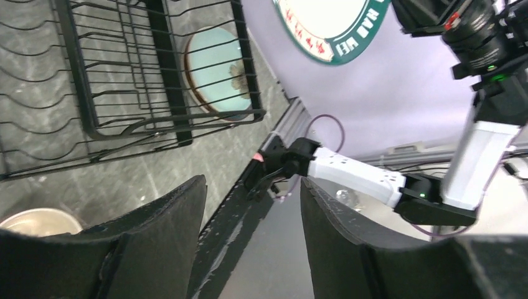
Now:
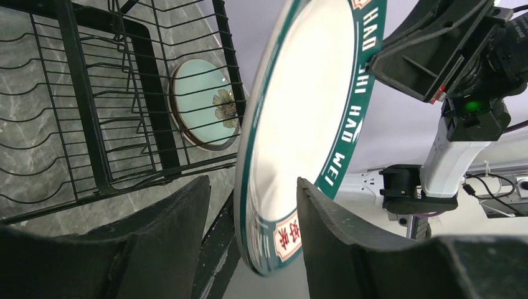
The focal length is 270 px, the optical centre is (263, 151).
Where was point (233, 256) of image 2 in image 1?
[248, 228]
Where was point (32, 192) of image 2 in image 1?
[49, 151]
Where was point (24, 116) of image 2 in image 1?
[41, 77]
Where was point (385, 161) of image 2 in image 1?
[413, 139]
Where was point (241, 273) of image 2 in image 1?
[256, 245]
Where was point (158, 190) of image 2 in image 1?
[172, 157]
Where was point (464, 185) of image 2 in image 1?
[505, 164]
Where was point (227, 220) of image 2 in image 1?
[243, 191]
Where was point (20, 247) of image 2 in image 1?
on the gripper
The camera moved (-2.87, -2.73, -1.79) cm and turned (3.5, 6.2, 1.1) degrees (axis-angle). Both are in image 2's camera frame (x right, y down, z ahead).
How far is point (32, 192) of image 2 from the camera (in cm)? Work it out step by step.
Match in image 1: (49, 151)
Lens distortion: small
Corrected for the turn = (49, 151) rotated by (-3.5, -6.2, -1.1) degrees = (-4, 173)
Shift in x = -4 - 32 = -36 px
Pixels from centre = -4 - 263 = -267 px
Depth = (focal length * move right - pixels from centre * move ahead) / shift = (270 * (-2.87) - (-267) * (-1.79)) / (-36) = (-774.9 - 477.93) / (-36) = -1252.83 / (-36) = 34.8 cm
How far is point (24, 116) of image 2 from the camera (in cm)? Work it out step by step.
Match in image 1: (41, 77)
Lens distortion: small
Corrected for the turn = (41, 77) rotated by (-3.5, -6.2, -1.1) degrees = (-10, 93)
Shift in x = -10 - 24 = -34 px
Pixels from centre = -10 - 263 = -273 px
Depth = (focal length * move right - pixels from centre * move ahead) / shift = (270 * (-2.87) - (-273) * (-1.79)) / (-34) = (-774.9 - 488.67) / (-34) = -1263.57 / (-34) = 37.2 cm
